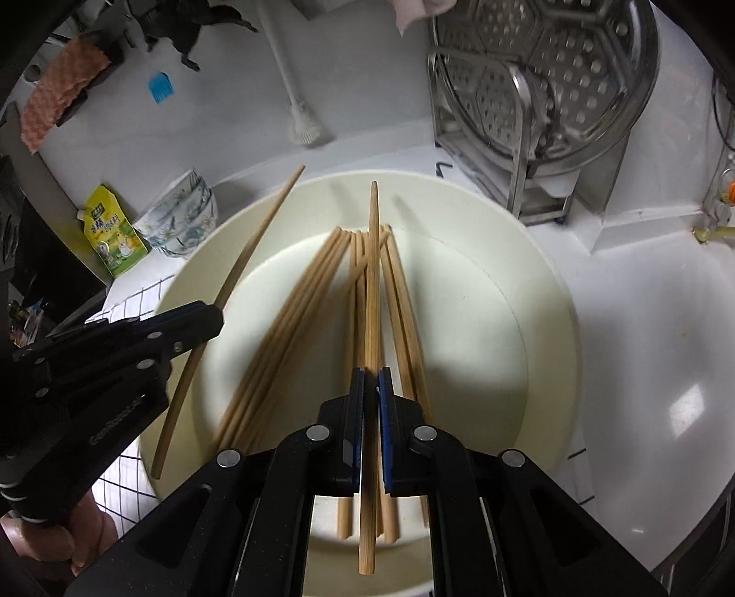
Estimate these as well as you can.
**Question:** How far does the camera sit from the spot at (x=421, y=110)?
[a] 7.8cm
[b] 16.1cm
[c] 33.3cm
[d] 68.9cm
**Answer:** [c]

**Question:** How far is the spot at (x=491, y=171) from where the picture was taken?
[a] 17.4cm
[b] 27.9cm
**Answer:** [b]

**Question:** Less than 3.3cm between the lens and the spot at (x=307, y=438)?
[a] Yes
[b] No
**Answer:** [b]

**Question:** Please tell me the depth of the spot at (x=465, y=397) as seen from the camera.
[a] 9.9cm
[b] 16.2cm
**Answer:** [b]

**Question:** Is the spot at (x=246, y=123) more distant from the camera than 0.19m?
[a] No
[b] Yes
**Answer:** [b]

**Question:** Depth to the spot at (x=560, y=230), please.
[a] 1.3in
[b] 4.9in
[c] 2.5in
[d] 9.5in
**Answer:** [d]

